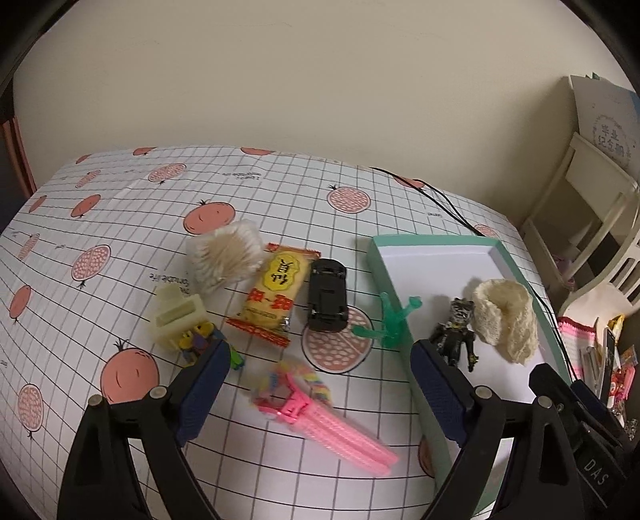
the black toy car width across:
1.3 inches
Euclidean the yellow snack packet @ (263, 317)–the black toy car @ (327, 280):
2.7 inches
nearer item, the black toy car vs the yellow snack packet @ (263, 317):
The yellow snack packet
